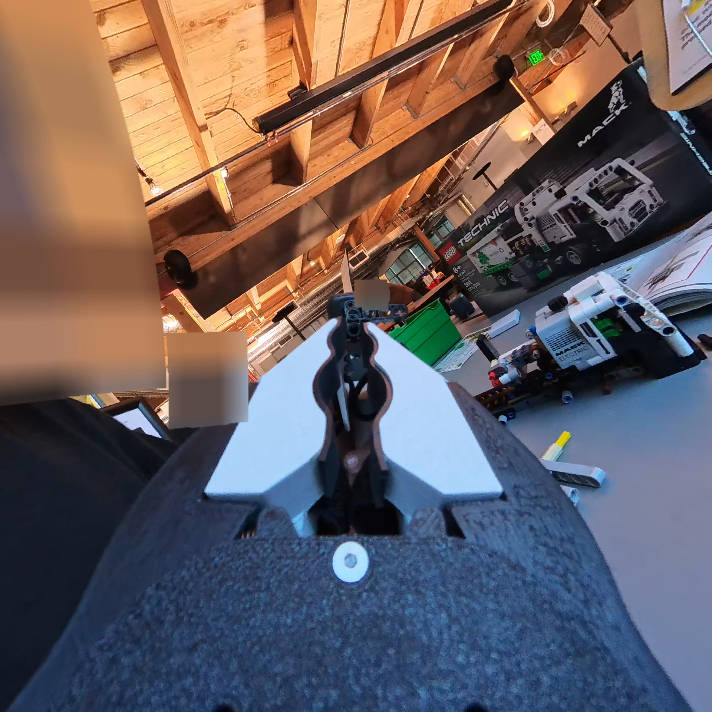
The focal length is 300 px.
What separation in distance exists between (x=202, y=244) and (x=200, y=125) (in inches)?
66.31

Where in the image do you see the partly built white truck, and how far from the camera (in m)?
(577, 339), 0.213 m

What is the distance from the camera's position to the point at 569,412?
0.230 m

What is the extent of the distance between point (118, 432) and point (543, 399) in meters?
0.409

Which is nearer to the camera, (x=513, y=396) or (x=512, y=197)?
(x=513, y=396)

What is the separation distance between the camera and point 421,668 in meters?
0.039

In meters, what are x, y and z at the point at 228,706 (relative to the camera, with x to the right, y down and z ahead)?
(-0.016, 0.043, 0.037)

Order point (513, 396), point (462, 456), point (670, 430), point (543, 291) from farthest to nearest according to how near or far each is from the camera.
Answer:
1. point (543, 291)
2. point (513, 396)
3. point (670, 430)
4. point (462, 456)

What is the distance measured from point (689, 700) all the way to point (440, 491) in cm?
11.4

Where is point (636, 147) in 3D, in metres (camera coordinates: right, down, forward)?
(0.335, -0.249, 0.356)

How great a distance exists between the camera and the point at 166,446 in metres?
0.343

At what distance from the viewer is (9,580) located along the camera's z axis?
0.515 ft

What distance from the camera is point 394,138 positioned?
16.150 feet

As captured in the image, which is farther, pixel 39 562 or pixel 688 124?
pixel 688 124

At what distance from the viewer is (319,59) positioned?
3.166 m

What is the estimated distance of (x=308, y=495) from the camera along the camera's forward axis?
0.070m

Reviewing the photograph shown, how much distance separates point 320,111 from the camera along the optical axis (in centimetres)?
318.4

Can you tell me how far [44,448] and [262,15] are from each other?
370.4 centimetres
